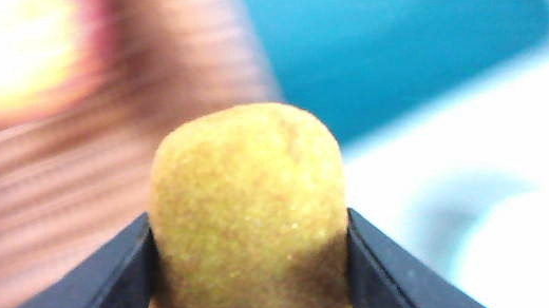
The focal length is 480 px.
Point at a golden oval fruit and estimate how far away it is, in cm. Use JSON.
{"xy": [248, 230], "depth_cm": 9.8}
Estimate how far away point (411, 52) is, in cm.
32.8
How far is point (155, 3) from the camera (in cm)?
25.2
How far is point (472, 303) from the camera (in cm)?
7.9
